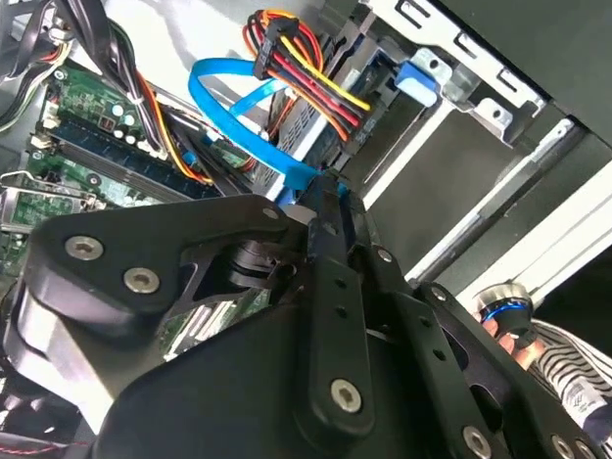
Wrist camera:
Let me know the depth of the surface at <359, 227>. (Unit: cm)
13.5 cm
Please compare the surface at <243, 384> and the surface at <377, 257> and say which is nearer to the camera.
the surface at <243, 384>
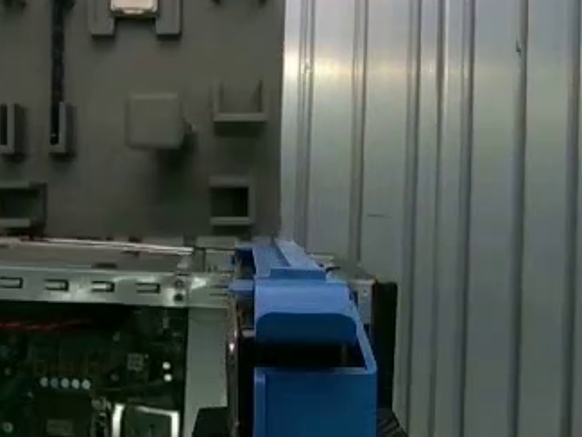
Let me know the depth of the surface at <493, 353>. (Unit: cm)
53.8 cm
